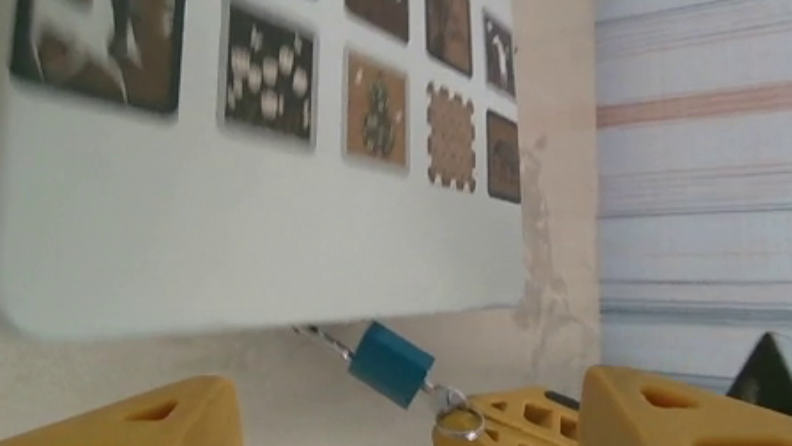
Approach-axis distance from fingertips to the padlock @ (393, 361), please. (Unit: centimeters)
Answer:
10.0 cm.
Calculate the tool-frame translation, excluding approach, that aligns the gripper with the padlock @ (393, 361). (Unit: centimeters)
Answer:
0.3 cm to the left; 8.6 cm down.
